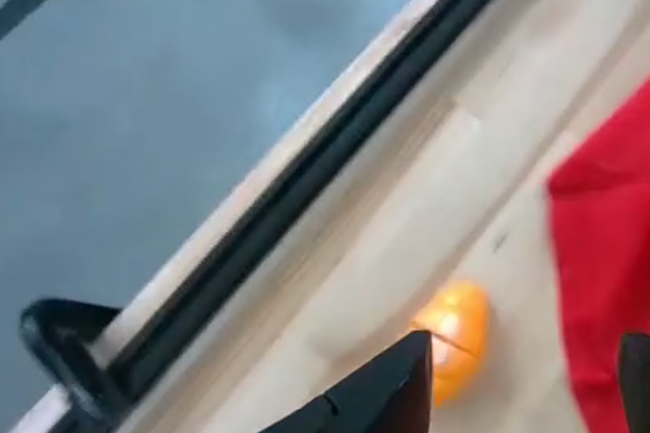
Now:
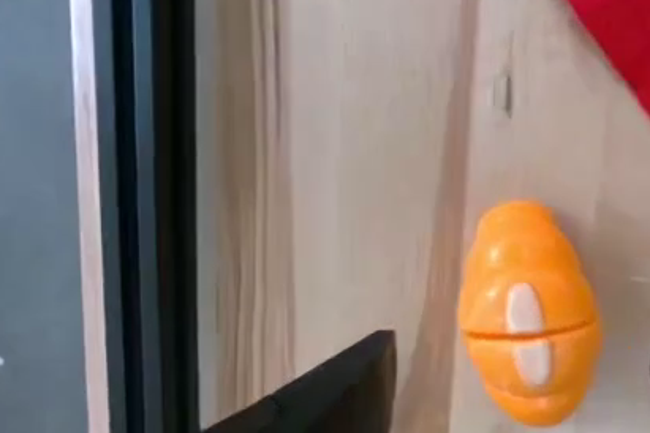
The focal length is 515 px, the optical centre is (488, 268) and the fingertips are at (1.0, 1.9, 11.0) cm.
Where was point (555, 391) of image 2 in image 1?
[442, 376]
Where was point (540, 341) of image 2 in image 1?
[449, 346]
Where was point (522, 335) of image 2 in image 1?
[443, 338]
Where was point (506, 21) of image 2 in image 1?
[519, 210]
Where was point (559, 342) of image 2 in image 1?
[457, 353]
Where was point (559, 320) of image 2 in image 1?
[464, 343]
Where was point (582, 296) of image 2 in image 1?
[480, 342]
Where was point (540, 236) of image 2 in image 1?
[477, 304]
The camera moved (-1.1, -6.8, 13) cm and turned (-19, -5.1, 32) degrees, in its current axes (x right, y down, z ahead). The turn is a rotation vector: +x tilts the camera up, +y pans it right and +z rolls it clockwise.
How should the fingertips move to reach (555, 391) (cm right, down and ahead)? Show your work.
In image 1: (442, 376)
Lens distortion: small
Without the rotation = (442, 376) rotated by (19, 5.1, -32) degrees = (503, 207)
Disparity in y = 207 - 391 = -184 px
Pixels from centre = 207 - 268 = -61 px
Depth = (focal length * move down - pixels from centre * move ahead) / disparity = (515 * (-6.8) - (-61) * 13) / (-184) = (-3502 - (-793)) / (-184) = -2709 / (-184) = 14.7 cm
Right of the camera = (x - centre x) * depth / focal length = (555 - 488) * 14.7 / 515 = 1.9 cm
Down from the camera = (y - centre y) * depth / focal length = (391 - 268) * 14.7 / 515 = 3.5 cm
From the fingertips = (right, down, depth) - fingertips = (1.9, 3.5, 14.7) - (1.0, 1.9, 11.0) = (0.9, 1.6, 3.7) cm
Would the fingertips close on that exact spot? no
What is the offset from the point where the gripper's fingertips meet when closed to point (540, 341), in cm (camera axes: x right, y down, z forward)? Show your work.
In image 1: (449, 346)
Lens distortion: small
Without the rotation = (449, 346) rotated by (19, 5.1, -32) degrees = (493, 179)
Disparity in y = 179 - 341 = -162 px
Pixels from centre = 179 - 268 = -89 px
Depth = (focal length * move down - pixels from centre * move ahead) / disparity = (515 * (-6.8) - (-89) * 13) / (-162) = (-3502 - (-1157)) / (-162) = -2345 / (-162) = 14.5 cm
Right of the camera = (x - centre x) * depth / focal length = (540 - 488) * 14.5 / 515 = 1.5 cm
Down from the camera = (y - centre y) * depth / focal length = (341 - 268) * 14.5 / 515 = 2.1 cm
From the fingertips = (right, down, depth) - fingertips = (1.5, 2.1, 14.5) - (1.0, 1.9, 11.0) = (0.5, 0.2, 3.5) cm
Would the fingertips close on that exact spot? no
